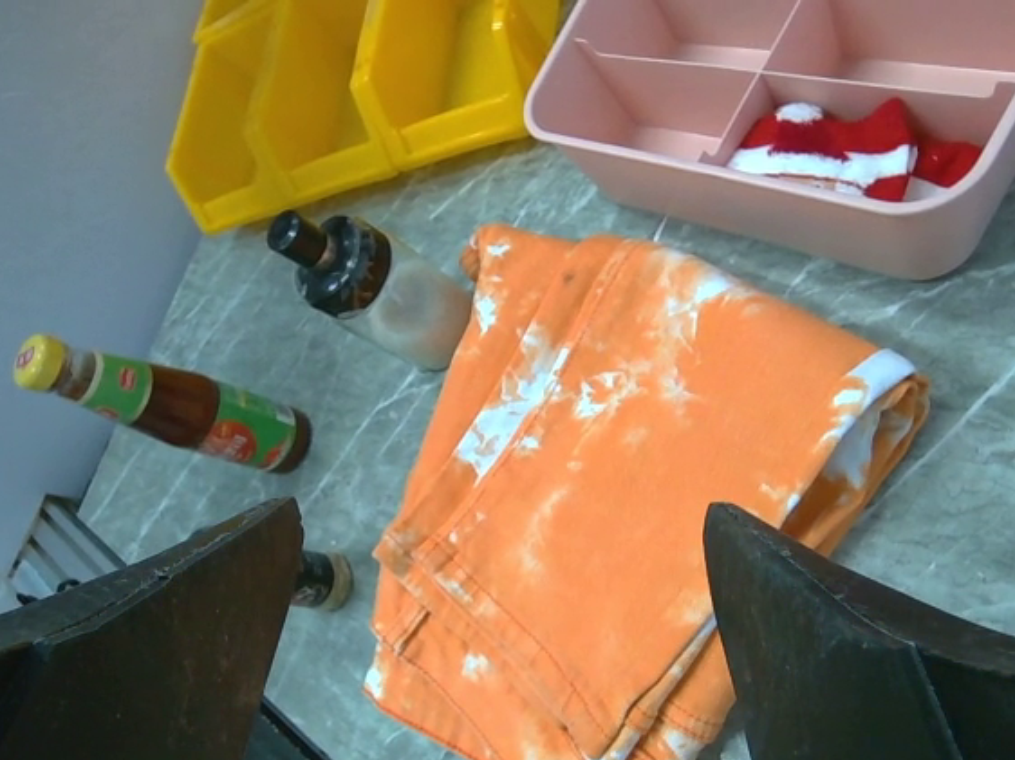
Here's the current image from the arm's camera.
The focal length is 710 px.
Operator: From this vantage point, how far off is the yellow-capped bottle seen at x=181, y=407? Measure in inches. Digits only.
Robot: 18.1
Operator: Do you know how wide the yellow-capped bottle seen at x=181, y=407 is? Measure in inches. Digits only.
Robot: 1.8
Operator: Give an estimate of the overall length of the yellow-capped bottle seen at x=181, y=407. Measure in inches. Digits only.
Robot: 7.6
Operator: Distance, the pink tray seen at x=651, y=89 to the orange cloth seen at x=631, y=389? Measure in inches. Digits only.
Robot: 7.0
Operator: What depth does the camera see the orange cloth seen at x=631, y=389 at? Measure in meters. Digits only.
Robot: 0.369
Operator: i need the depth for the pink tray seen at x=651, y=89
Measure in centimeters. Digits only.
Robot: 40.2
